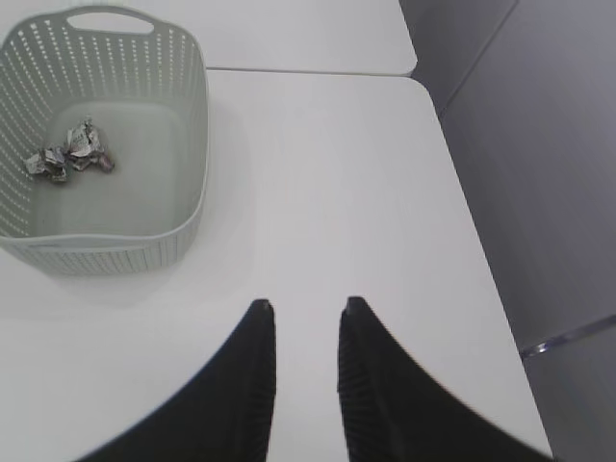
Please tell me the depth of the basket @ (184, 115) as seen from the camera. Measure in mm. A rough figure will do.
Answer:
468 mm
how far away is pixel (44, 123) from the camera in this shot
Measure in mm. A rough figure will do.
Answer:
426 mm
Tell me if pixel (117, 44) is beyond 200 mm from the camera.
Answer:
Yes
Taking pixel (128, 448) as the closer one, how much farther is pixel (360, 219)? Measure in mm. A rough figure will do.
Answer:
400 mm
